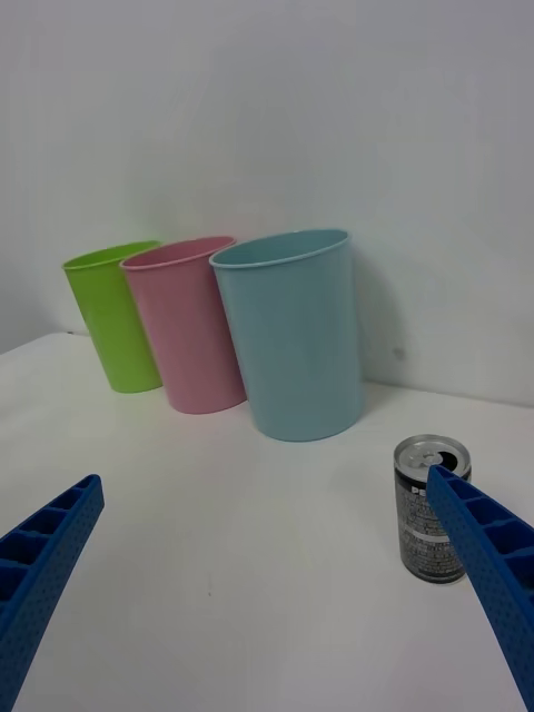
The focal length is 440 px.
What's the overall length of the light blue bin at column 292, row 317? I make the light blue bin at column 292, row 317 about 261 mm.
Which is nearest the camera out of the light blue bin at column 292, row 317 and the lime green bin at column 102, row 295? The light blue bin is in front.
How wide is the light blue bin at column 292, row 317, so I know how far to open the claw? Maybe 143 mm.
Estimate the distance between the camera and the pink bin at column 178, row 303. Depth: 552 mm.
